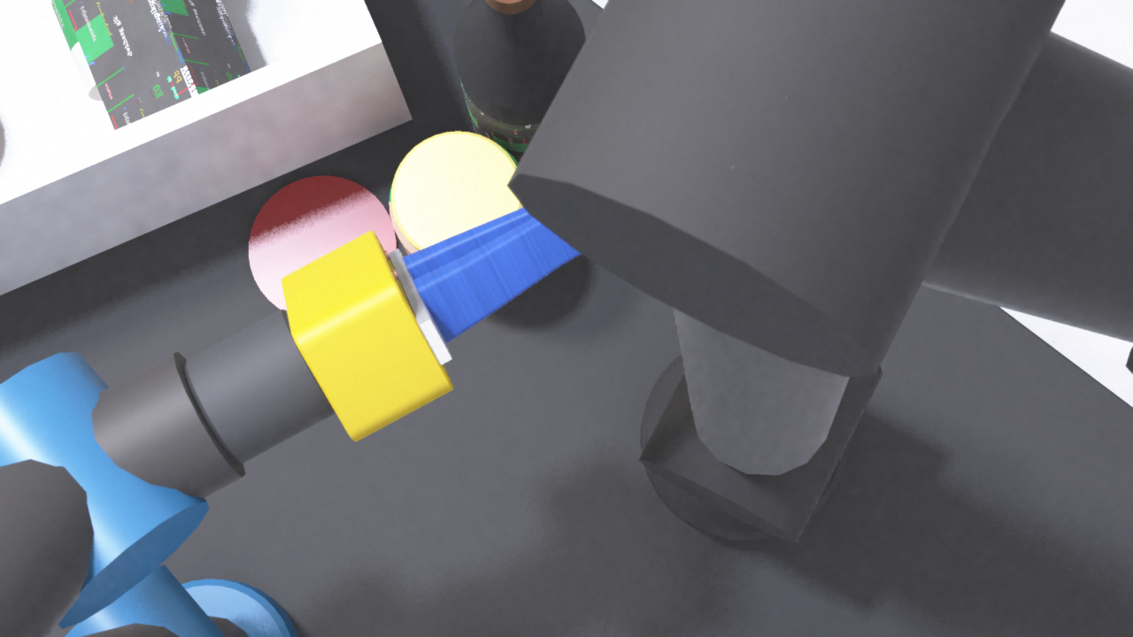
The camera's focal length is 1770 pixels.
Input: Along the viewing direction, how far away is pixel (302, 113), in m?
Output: about 1.094m
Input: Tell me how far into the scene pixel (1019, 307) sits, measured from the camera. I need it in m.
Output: about 0.506m
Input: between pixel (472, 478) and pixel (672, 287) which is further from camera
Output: pixel (472, 478)
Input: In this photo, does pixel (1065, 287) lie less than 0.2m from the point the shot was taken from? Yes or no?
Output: no
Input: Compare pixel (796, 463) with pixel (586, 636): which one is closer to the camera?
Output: pixel (796, 463)
